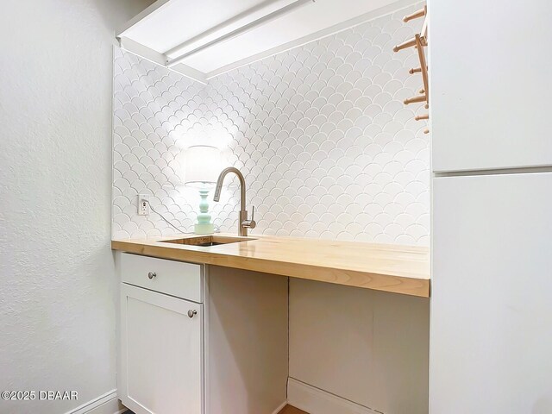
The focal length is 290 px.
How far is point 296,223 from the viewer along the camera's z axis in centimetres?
155

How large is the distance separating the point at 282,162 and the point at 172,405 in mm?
1247

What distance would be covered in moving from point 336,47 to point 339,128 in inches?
16.0

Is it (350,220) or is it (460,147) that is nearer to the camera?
(460,147)

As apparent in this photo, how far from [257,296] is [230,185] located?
30.6 inches

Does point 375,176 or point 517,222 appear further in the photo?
point 375,176

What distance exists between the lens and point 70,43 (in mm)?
1328

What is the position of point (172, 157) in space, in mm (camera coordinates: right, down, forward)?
(-628, -302, 1738)

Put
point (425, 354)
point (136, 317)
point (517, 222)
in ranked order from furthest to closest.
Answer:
1. point (136, 317)
2. point (425, 354)
3. point (517, 222)

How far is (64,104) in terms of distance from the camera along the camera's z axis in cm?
130

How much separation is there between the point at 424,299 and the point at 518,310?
2.24 feet

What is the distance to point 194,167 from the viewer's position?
1683mm

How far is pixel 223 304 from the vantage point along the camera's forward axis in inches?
45.0

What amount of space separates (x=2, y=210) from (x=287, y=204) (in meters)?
1.24

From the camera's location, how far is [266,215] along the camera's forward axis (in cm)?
167

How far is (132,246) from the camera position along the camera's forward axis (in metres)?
1.34

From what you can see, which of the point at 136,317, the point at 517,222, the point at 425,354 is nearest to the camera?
the point at 517,222

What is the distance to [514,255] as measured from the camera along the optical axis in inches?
20.5

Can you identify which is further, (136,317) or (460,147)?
(136,317)

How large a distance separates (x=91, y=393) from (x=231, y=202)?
1195 millimetres

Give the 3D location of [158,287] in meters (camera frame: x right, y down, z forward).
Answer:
(-0.51, 0.35, 1.23)

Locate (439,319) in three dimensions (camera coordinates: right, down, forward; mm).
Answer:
(335, 231, 584)

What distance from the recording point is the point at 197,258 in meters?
1.06
